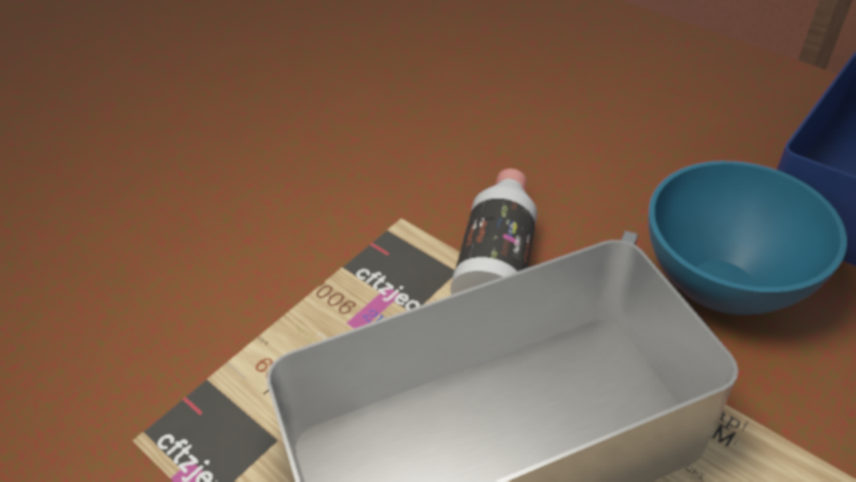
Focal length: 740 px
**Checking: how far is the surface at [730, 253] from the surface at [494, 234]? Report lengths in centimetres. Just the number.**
23.3

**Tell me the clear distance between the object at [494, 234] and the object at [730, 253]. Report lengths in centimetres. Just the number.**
10.4

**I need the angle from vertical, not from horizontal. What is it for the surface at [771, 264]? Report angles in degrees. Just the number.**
43

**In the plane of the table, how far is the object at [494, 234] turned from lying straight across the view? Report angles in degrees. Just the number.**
77

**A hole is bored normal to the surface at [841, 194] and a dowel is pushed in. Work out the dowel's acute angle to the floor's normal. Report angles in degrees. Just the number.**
90

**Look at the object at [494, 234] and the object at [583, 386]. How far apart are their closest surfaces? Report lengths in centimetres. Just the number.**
2.4

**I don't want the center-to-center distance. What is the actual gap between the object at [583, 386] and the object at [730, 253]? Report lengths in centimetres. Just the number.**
3.2

